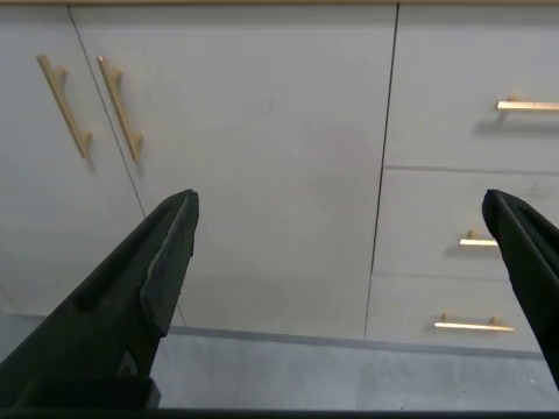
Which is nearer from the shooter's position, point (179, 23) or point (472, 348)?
point (179, 23)

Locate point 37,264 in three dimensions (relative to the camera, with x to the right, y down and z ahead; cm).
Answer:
(-42.3, 9.8, 70.5)

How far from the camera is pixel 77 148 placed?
0.53m

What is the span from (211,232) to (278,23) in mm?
314

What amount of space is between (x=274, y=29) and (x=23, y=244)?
1.857 feet

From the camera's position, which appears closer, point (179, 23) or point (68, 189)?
point (179, 23)

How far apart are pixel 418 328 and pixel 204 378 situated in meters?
0.44

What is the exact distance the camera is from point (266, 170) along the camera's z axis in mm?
498

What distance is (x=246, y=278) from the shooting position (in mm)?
633

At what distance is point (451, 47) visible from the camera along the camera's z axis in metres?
0.37

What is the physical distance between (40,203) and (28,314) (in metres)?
0.35

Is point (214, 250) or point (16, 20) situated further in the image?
point (214, 250)

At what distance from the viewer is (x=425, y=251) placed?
0.54 meters

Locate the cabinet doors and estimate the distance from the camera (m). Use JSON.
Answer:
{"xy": [246, 139], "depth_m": 0.475}

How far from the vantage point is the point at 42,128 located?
1.700 feet

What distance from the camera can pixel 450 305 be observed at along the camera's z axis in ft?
1.96

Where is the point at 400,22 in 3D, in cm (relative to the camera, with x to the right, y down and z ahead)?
(12.0, -18.6, 36.5)

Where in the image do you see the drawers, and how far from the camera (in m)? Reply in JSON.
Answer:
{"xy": [538, 105], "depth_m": 0.377}

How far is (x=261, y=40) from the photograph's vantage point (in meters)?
0.40
